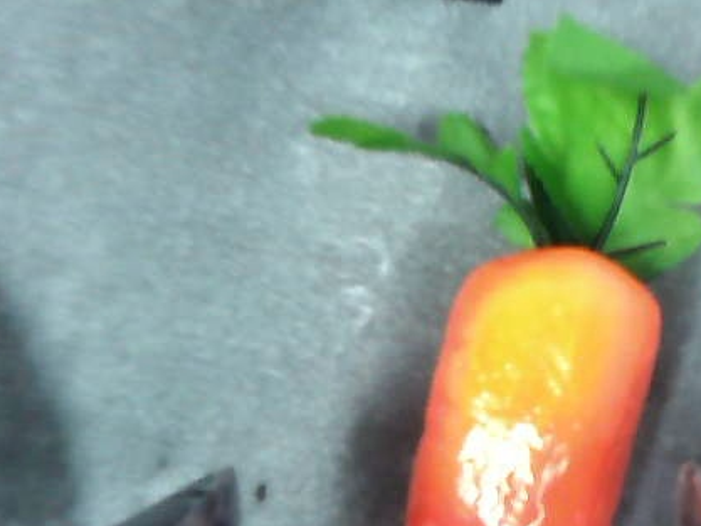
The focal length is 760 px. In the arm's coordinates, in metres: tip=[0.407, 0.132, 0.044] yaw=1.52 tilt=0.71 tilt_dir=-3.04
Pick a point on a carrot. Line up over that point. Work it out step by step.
Carrot: pixel (523, 462)
Spot straight below the gripper: (461, 486)
Gap right in the image ≈ 0.011 m
Gap up in the image ≈ 0.003 m
Image right, in the arm's axes = (cos(yaw), sin(yaw)) = (cos(1.52), sin(1.52)) = (0.051, 0.999)
Image up, in the arm's axes = (-sin(yaw), cos(yaw)) = (-0.999, 0.051)
Move = gap right × image right + gap up × image up = 0.011 × (0.051, 0.999) + 0.003 × (-0.999, 0.051) = (-0.002, 0.011) m
Goal = tip + move = (0.407, 0.132) + (-0.002, 0.011) = (0.405, 0.143) m
Distance to move = √((-0.002)² + 0.011²) = 0.011 m
Lined up already (within 0.02 m)? 0.011 < 0.02, so yes
